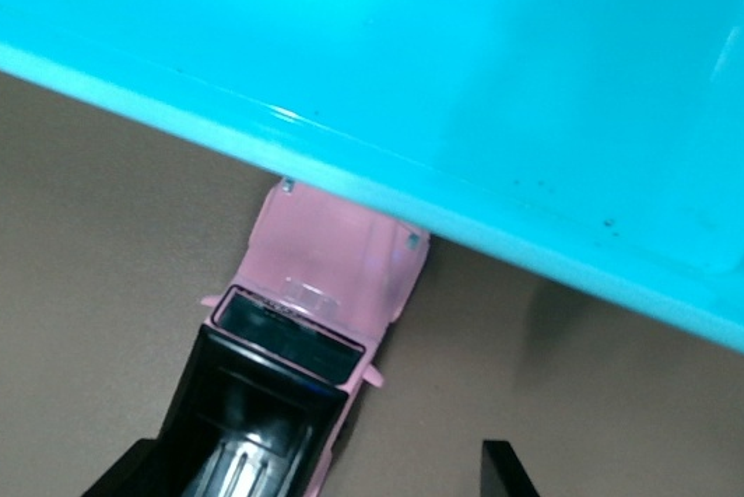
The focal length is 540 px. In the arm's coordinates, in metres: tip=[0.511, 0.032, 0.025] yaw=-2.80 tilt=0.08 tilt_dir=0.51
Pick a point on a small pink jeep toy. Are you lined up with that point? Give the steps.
Small pink jeep toy: at (318, 291)
Spot straight below the gripper: (327, 450)
Offset right in the picture ≈ 0.000 m
Offset up in the picture ≈ 0.051 m
Picture right, in the arm's axes = (cos(yaw), sin(yaw)) = (cos(-2.80), sin(-2.80)) = (-0.942, -0.335)
Picture up, in the arm's axes = (-sin(yaw), cos(yaw)) = (0.335, -0.942)
Move = offset right * picture right + offset up * picture up = 0.000 * (-0.942, -0.335) + 0.051 * (0.335, -0.942) = (0.017, -0.048) m
New position = tip + move = (0.511, 0.032) + (0.017, -0.048) = (0.528, -0.016) m
Distance to move = sqrt(0.017^2 + (-0.048)^2) = 0.051 m
Lined up (within 0.02 m)? 0.051 >= 0.02, so no
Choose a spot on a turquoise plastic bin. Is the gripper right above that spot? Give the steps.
Turquoise plastic bin: at (569, 93)
Spot straight below the gripper: (327, 450)
Offset right in the picture ≈ 0.077 m
Offset up in the picture ≈ 0.109 m
Picture right, in the arm's axes = (cos(yaw), sin(yaw)) = (cos(-2.80), sin(-2.80)) = (-0.942, -0.335)
Picture up, in the arm's axes = (-sin(yaw), cos(yaw)) = (0.335, -0.942)
Move = offset right * picture right + offset up * picture up = 0.077 * (-0.942, -0.335) + 0.109 * (0.335, -0.942) = (-0.036, -0.128) m
New position = tip + move = (0.511, 0.032) + (-0.036, -0.128) = (0.475, -0.096) m
Distance to move = sqrt((-0.036)^2 + (-0.128)^2) = 0.133 m
Lined up (within 0.02 m)? 0.133 >= 0.02, so no
